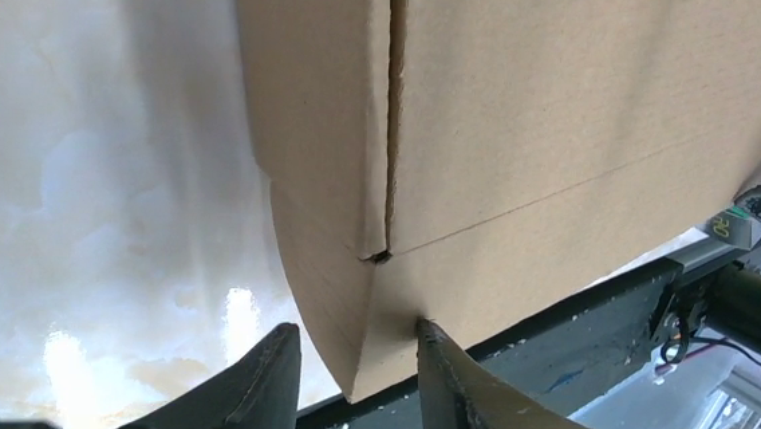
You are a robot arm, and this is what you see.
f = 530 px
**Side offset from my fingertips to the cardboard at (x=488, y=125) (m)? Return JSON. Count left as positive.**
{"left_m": -0.028}

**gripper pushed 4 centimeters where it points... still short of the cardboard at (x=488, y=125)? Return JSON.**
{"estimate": false}

